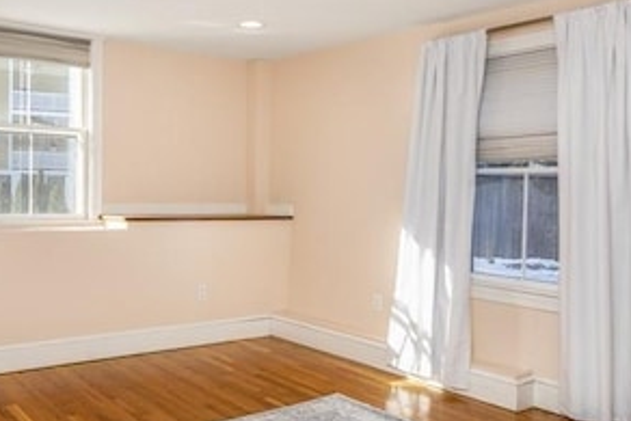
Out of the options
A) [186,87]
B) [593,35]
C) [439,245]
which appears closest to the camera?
[593,35]

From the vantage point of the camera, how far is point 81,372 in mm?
4141

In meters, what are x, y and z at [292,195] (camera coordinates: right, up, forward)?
(-0.22, 0.14, 5.52)

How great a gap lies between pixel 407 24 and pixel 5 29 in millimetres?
2755

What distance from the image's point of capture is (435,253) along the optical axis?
4373mm

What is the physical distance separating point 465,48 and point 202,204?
7.89 ft

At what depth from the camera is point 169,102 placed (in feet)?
16.6

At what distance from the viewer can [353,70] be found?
499 cm

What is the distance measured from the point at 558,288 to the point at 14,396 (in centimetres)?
320

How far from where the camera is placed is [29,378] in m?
3.93

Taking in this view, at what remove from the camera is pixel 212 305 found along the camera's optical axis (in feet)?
16.9

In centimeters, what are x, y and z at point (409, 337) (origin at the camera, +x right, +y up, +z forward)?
(58, -84, 451)

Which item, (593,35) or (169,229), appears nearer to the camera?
(593,35)

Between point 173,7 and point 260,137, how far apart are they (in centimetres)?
198

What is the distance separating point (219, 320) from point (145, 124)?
5.56ft

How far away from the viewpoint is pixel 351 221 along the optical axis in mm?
5066

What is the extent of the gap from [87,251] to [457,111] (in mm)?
2661

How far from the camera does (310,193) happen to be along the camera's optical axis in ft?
17.6

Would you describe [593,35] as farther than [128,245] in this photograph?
No

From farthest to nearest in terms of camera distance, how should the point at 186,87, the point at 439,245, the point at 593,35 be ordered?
the point at 186,87, the point at 439,245, the point at 593,35

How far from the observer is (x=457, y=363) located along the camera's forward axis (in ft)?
14.0

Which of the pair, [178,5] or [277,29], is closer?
[178,5]

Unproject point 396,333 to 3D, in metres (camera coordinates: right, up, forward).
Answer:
(0.51, -0.82, 4.57)
